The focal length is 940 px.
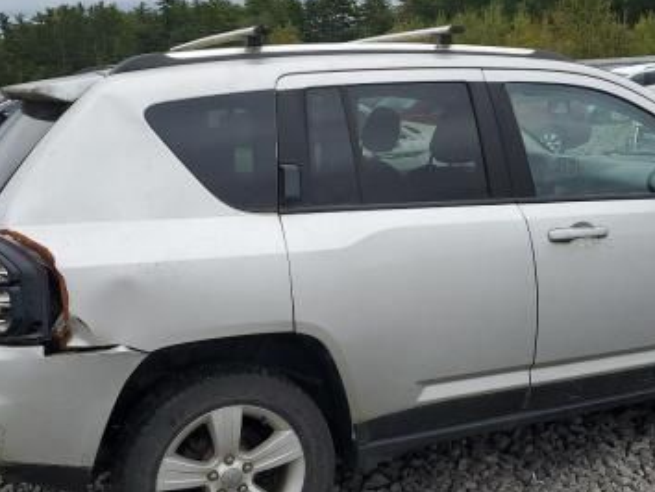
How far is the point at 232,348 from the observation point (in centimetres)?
316

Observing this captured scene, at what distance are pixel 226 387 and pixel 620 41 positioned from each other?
61.3 metres

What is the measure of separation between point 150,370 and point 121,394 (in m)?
0.12

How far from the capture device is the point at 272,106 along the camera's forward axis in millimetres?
3329

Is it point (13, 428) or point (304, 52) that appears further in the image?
point (304, 52)

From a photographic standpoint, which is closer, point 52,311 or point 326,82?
point 52,311

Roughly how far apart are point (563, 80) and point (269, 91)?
126 cm

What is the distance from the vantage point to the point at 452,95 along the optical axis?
11.8ft

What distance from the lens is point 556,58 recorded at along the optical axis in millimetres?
3922

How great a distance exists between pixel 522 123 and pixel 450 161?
0.37 metres

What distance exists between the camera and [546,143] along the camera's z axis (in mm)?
3705

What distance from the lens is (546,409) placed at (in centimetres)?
363

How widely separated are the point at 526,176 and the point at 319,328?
106 cm

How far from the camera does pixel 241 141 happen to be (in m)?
3.25

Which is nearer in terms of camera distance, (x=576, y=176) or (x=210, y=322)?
(x=210, y=322)

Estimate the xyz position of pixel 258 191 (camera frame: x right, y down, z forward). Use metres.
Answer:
(-0.23, -0.18, 3.22)

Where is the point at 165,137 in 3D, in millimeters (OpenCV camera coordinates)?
(-532, -355, 3155)

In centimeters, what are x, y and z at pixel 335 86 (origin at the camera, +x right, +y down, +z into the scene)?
(3, -58, 343)

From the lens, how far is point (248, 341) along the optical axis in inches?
124

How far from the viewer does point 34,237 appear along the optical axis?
293 cm

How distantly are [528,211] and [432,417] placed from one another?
0.85 m
